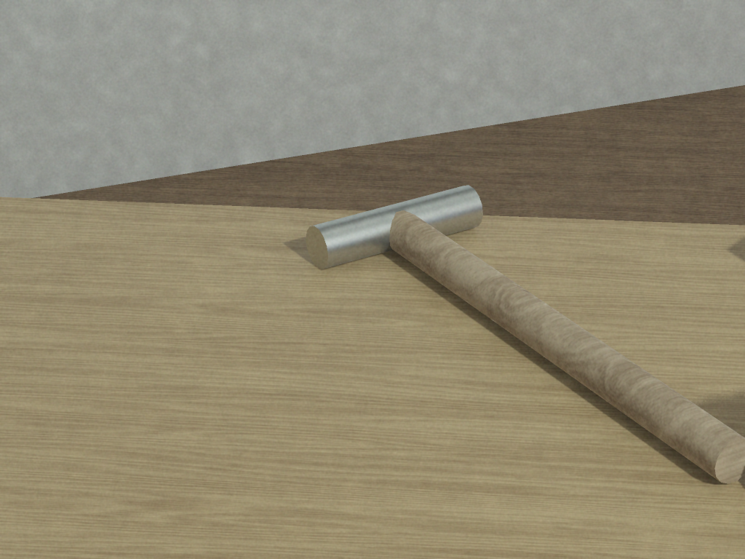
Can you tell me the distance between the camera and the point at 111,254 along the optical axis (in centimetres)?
133.7

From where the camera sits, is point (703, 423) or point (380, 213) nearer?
point (703, 423)

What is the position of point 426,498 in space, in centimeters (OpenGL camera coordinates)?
(2.7, -10.9, -108.7)

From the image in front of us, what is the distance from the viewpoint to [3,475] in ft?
3.644

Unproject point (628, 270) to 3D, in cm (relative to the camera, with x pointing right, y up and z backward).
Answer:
(15.3, 0.5, -131.0)

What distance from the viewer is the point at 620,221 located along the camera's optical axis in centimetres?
137.0

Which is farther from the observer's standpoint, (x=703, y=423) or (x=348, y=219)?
(x=348, y=219)

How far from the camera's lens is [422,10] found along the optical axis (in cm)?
367.8

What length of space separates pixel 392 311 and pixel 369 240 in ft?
0.213

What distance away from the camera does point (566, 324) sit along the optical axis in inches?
47.02

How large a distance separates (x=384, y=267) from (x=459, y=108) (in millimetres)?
2486

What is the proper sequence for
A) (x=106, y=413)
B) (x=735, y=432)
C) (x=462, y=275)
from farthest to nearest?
(x=462, y=275) → (x=106, y=413) → (x=735, y=432)

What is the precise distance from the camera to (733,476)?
3.588 feet

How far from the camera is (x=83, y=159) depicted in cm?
357.3

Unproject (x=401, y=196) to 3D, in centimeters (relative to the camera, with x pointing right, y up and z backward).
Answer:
(4.8, 13.4, -355.7)

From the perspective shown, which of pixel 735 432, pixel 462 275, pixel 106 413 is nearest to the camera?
pixel 735 432

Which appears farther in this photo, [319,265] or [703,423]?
[319,265]

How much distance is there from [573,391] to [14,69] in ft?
7.921

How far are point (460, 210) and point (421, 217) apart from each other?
2.8 centimetres

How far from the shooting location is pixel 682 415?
1.109 m

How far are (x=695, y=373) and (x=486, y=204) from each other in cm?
233.8

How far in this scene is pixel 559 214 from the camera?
11.451ft

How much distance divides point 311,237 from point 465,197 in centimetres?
10.2
